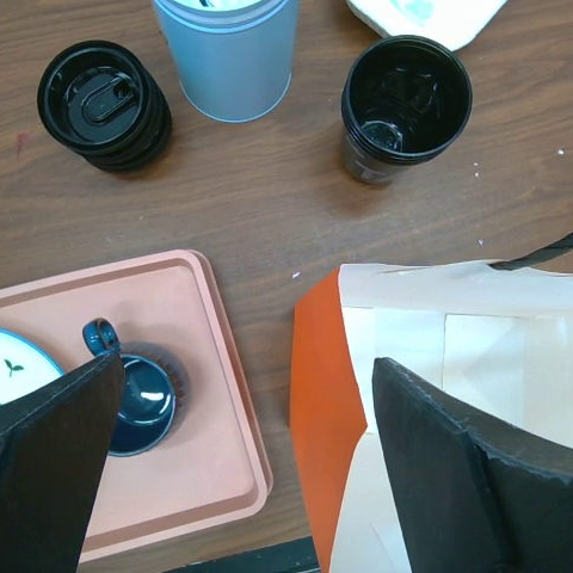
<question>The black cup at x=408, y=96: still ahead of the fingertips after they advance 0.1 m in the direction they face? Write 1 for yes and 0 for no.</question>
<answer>1</answer>
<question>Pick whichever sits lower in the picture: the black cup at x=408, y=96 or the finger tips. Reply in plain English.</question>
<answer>In the picture, the finger tips appear lower than the black cup at x=408, y=96.</answer>
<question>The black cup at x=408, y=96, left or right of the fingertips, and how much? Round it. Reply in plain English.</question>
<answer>0.12 m to the right, approximately.</answer>
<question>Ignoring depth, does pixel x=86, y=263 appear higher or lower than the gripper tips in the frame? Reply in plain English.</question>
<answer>In the frame, pixel x=86, y=263 appears higher than the gripper tips.</answer>
